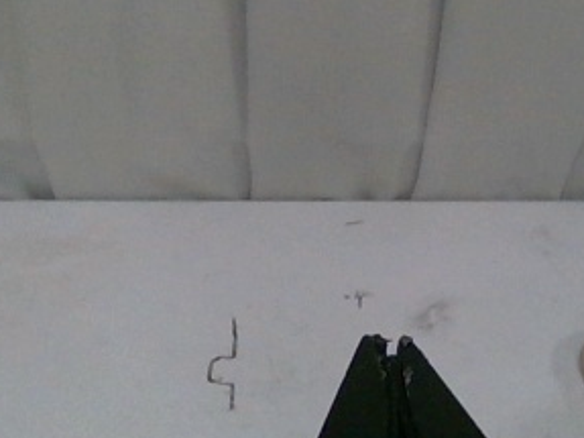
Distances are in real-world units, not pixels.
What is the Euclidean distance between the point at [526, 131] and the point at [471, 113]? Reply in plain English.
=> I get 4.3 cm.
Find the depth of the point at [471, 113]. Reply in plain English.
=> The camera is 54.4 cm from the point at [471, 113].
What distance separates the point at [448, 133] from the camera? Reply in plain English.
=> 55.5 cm.
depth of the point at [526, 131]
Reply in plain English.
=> That's 55.5 cm.
